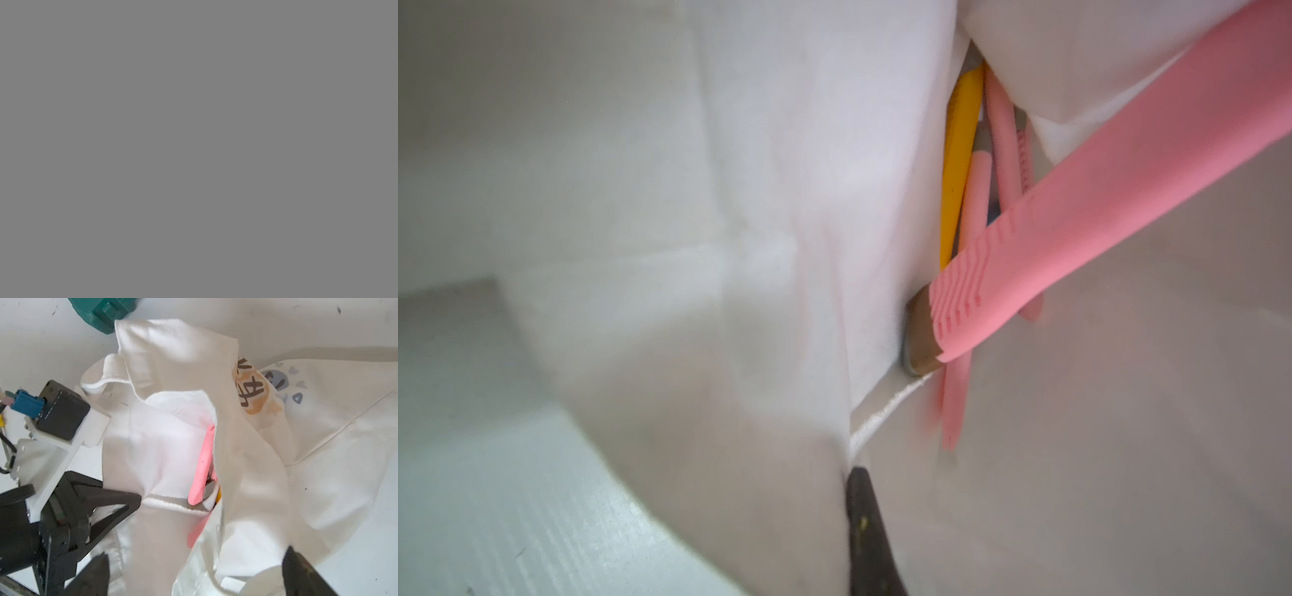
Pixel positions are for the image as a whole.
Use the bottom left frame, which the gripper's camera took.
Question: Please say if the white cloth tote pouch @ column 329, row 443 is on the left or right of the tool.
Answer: right

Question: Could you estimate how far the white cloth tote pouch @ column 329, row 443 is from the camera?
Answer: 25.3 cm from the camera.

